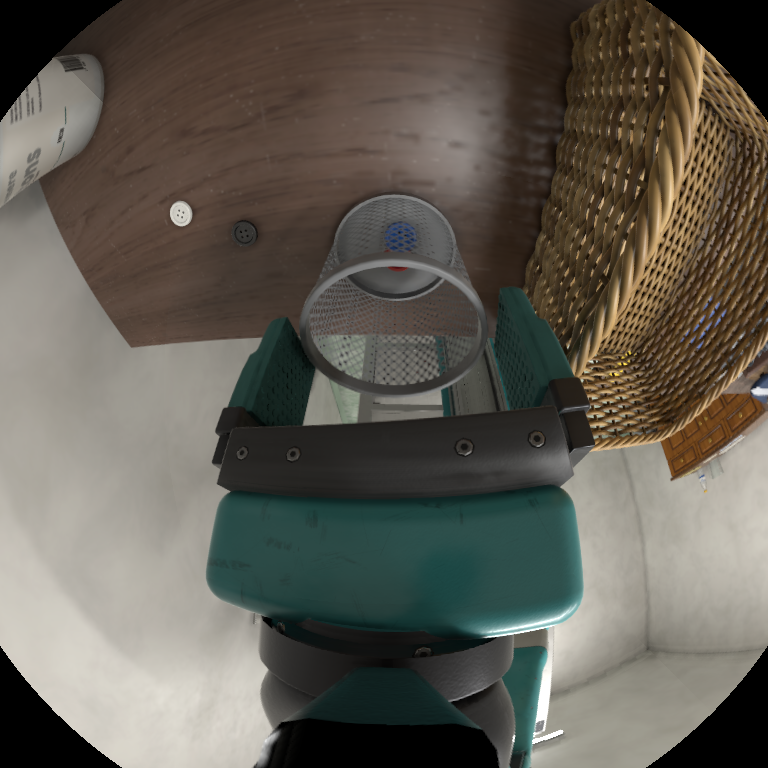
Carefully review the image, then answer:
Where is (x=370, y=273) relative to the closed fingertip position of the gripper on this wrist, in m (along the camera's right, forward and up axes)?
(-0.015, 0.064, 0.056)

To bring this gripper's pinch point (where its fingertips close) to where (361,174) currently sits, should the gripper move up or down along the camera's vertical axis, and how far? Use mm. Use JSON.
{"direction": "up", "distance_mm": 102}

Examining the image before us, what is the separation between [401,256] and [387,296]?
0.12 m

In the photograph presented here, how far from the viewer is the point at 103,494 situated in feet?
0.75

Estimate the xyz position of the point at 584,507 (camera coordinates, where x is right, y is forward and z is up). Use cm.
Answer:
(196.2, 206.4, -120.9)

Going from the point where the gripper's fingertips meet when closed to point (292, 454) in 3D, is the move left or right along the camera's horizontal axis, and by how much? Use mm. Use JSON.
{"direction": "left", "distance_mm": 29}

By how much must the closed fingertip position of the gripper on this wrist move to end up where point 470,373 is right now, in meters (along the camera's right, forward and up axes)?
(0.281, 0.769, 0.010)

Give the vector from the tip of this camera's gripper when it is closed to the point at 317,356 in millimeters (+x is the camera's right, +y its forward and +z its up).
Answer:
(-37, 3, -12)

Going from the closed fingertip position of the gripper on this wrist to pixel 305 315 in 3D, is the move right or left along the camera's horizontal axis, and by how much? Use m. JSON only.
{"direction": "left", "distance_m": 0.037}

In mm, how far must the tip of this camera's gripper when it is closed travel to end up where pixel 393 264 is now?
44

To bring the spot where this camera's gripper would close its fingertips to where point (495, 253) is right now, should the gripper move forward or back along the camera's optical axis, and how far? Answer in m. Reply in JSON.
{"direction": "forward", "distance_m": 0.046}

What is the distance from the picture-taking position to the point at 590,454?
2.39 metres

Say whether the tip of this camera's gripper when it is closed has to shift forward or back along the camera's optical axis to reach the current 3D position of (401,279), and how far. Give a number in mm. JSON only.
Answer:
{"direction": "forward", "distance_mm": 68}

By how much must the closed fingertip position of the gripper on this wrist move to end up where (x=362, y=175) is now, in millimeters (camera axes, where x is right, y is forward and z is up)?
(-18, 8, 101)

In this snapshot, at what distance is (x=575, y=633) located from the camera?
133.4cm

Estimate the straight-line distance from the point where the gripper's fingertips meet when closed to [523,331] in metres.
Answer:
0.06

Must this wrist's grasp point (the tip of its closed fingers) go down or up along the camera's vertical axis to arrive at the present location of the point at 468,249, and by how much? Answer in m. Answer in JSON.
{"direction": "up", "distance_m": 0.070}

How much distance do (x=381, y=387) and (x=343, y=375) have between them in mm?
22

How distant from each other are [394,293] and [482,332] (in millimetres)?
113

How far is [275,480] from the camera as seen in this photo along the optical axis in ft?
0.22
